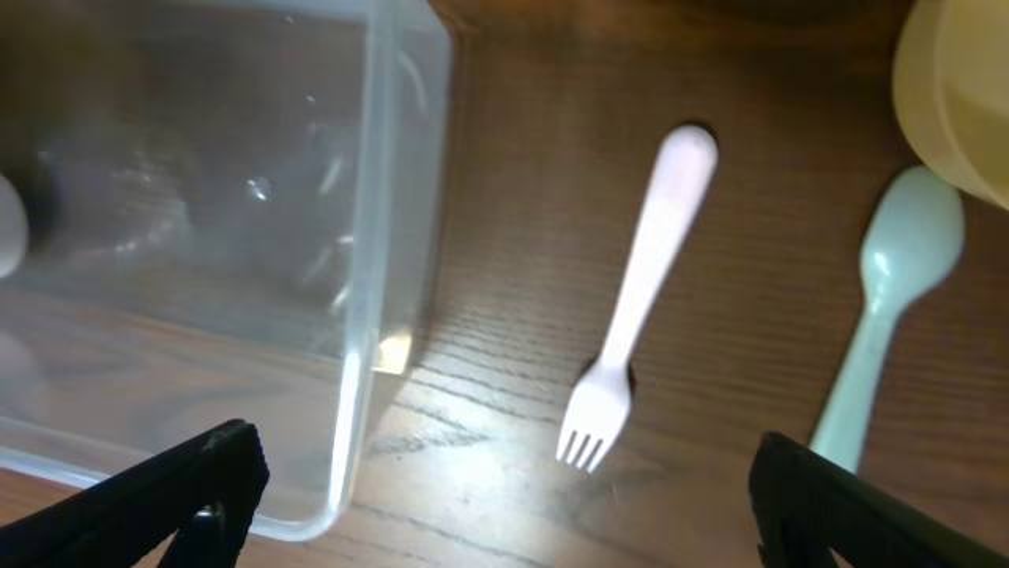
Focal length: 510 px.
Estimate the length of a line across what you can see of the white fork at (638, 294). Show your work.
Actual span ≈ 15.9 cm
Endpoints: (577, 467), (699, 127)
Span in the image = √((699 − 577)² + (467 − 127)²) = 361 px
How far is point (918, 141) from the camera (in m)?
0.176
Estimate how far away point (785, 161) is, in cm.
20.0
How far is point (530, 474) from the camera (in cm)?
24.6
